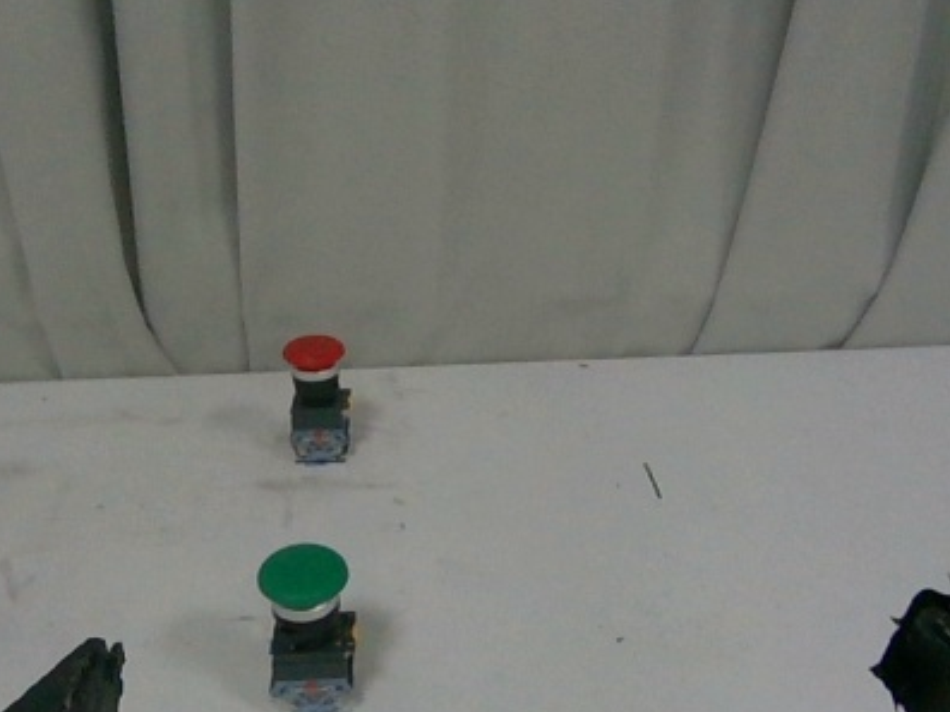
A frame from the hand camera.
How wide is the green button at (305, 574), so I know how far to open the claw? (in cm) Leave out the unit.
4
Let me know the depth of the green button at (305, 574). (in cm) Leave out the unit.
40
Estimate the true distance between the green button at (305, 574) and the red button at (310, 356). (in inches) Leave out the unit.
8
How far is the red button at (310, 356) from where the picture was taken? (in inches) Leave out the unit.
23
